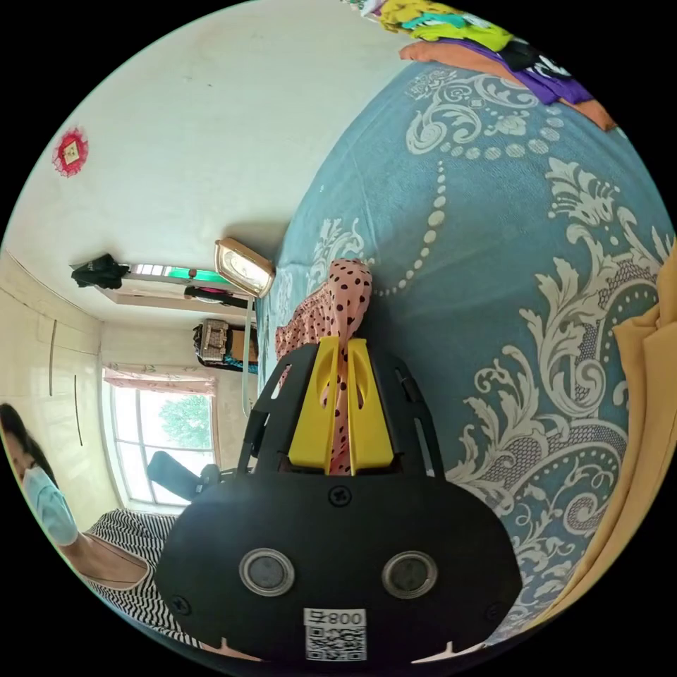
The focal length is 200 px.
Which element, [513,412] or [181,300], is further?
[181,300]

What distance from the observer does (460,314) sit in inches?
6.49

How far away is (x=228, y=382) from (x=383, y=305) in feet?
12.13

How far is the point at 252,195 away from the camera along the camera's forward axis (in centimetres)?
65.6

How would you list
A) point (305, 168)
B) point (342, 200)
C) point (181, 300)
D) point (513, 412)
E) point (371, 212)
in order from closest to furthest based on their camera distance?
1. point (513, 412)
2. point (371, 212)
3. point (342, 200)
4. point (305, 168)
5. point (181, 300)

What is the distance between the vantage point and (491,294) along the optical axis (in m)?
0.14

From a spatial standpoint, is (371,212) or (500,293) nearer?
(500,293)

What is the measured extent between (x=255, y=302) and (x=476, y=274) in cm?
149.6

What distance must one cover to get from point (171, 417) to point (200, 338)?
1.93 metres

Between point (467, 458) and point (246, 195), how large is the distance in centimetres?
104.0

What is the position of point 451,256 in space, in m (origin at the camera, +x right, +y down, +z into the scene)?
(0.113, -0.091, 0.173)

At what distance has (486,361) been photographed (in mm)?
140

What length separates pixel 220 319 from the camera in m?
2.51

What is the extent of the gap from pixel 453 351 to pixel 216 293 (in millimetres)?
1664

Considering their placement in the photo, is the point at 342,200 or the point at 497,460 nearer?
the point at 497,460

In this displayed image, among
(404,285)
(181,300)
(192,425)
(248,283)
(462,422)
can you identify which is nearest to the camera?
(462,422)

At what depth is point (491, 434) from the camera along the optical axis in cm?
12.7

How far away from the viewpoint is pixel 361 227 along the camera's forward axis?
32.5cm

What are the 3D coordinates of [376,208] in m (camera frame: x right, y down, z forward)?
(0.059, -0.231, 0.286)

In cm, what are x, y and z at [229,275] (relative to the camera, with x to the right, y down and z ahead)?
(-78.6, -48.8, 121.4)

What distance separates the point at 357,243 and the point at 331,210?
7.65 inches

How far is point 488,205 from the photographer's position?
129 mm

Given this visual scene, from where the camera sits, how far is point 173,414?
2802mm
